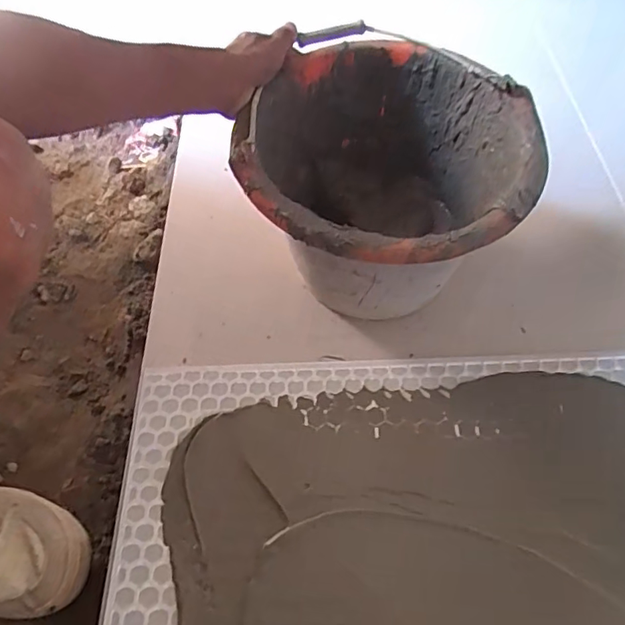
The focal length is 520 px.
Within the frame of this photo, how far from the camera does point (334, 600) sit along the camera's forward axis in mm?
423

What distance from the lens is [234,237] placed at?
62.1cm

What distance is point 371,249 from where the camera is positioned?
0.400 meters

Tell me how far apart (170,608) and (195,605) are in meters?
0.020

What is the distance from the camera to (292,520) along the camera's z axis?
456 millimetres

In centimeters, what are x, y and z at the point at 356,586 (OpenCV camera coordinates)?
(3.6, 22.5, 42.9)

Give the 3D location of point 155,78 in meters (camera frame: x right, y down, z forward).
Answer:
(-0.122, -0.182, 0.405)

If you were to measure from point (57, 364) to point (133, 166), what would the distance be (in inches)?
12.27

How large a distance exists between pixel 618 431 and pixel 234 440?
36.8cm

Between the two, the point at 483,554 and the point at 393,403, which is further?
the point at 393,403

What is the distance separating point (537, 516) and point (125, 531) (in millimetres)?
363

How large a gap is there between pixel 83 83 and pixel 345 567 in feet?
1.450

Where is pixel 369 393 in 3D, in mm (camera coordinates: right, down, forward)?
(57, 82, 525)

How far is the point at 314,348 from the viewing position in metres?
0.564

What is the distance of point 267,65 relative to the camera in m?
0.462

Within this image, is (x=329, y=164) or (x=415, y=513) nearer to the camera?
(x=415, y=513)

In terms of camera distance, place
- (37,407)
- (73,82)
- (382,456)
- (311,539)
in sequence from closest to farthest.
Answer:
(73,82), (311,539), (382,456), (37,407)

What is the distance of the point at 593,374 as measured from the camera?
1.746ft

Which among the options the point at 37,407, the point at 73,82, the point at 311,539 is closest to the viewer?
the point at 73,82

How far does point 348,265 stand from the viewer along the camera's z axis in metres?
0.463

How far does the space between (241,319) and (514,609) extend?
36.9 centimetres

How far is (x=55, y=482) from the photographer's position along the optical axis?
0.537 meters
